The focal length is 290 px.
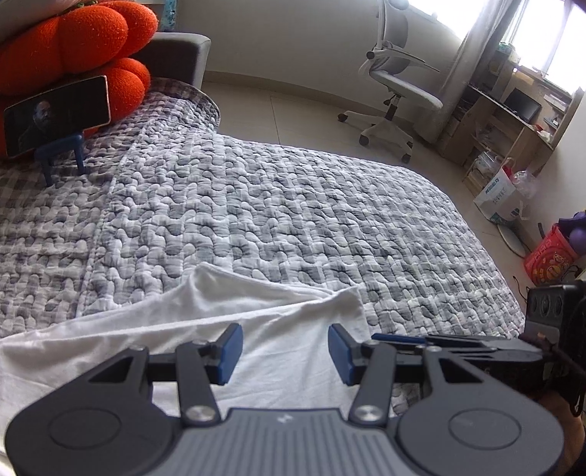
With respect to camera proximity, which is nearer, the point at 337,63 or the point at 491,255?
the point at 491,255

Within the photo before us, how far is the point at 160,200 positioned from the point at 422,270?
333mm

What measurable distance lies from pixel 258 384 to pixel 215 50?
2.214 m

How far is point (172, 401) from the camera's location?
15.6cm

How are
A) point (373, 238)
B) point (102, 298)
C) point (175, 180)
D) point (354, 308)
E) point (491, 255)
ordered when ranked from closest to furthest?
point (102, 298), point (354, 308), point (175, 180), point (373, 238), point (491, 255)

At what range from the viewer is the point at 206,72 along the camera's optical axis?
1.837 metres

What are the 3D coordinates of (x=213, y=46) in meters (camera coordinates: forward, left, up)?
(1.702, 0.558, 1.419)

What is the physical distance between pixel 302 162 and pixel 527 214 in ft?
6.150

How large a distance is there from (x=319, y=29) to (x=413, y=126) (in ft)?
3.832

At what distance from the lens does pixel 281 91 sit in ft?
6.720

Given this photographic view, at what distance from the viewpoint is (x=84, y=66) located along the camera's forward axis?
0.300 m

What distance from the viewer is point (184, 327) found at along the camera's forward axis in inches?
7.59

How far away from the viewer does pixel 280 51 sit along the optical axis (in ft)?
5.985

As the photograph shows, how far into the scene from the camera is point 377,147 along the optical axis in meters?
1.769

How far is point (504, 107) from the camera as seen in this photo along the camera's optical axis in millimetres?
1495

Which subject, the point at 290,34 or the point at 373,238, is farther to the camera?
the point at 290,34

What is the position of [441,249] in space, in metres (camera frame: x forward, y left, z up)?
(0.394, -0.225, -0.014)
